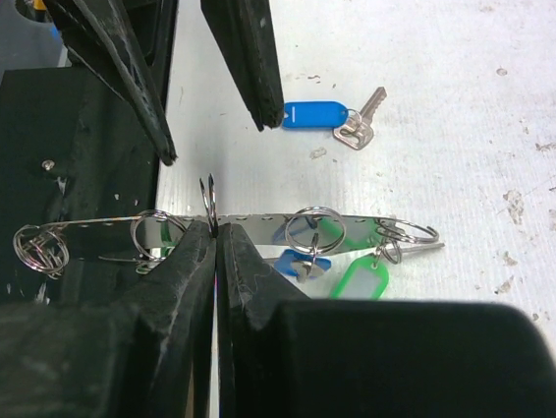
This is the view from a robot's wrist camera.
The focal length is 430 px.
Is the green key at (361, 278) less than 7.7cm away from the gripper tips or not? No.
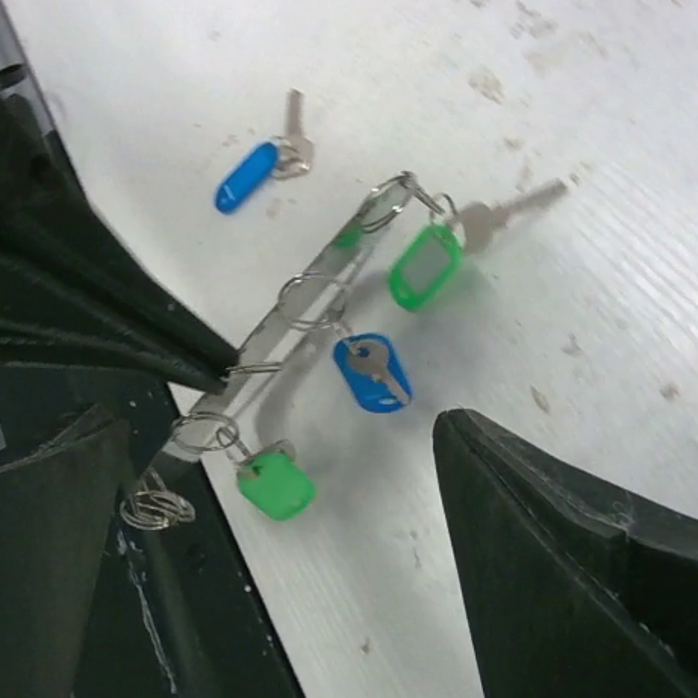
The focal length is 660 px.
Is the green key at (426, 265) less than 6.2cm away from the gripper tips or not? No.
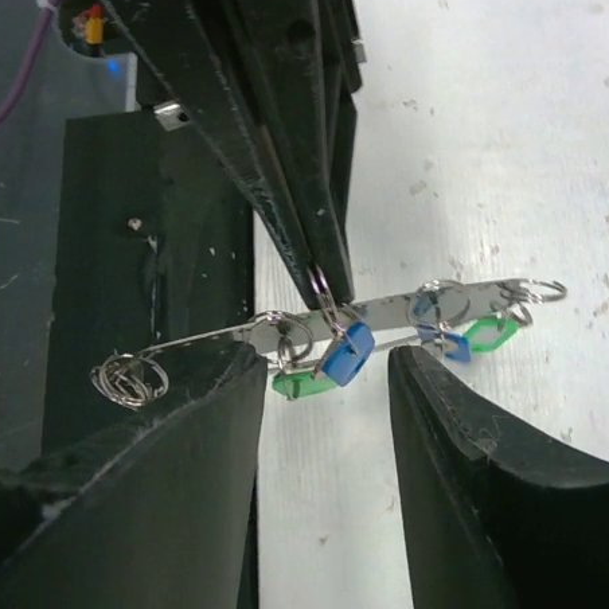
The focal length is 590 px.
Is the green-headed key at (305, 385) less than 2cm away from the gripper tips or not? No.
